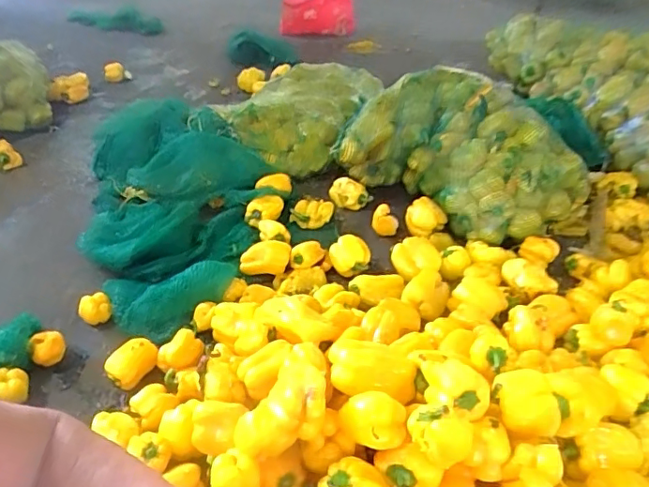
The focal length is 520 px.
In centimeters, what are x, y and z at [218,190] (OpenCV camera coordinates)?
(-28.5, -14.0, 138.1)

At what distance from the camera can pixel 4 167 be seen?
153.8 centimetres

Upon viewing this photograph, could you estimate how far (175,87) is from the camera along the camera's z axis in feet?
7.478

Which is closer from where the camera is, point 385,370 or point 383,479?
point 383,479

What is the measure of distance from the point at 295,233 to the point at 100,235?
1.587ft

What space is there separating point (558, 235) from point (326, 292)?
0.743 meters

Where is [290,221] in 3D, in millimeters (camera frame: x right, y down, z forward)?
(-91, -57, 1376)

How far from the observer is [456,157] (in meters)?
1.393

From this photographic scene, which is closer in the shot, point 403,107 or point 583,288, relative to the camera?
point 583,288

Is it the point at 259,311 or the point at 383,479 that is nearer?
the point at 383,479

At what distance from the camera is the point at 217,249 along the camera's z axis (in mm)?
1285

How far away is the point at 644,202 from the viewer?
4.977 feet

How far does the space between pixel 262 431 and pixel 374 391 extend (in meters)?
0.159

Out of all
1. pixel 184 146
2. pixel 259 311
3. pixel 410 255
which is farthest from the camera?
pixel 184 146

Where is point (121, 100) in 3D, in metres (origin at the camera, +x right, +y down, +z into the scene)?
(-0.798, -0.560, 2.008)

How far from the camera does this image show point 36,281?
45.91 inches

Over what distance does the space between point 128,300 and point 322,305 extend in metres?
0.395

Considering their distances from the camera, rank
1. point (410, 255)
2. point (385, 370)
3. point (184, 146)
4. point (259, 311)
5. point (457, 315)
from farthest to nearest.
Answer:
point (184, 146) > point (410, 255) > point (457, 315) > point (259, 311) > point (385, 370)

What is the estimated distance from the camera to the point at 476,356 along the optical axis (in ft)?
2.779

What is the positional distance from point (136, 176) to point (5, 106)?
69.7cm

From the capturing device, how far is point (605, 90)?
1.745 meters

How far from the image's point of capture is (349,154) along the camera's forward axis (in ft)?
4.569

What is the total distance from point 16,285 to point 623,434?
121.4 centimetres
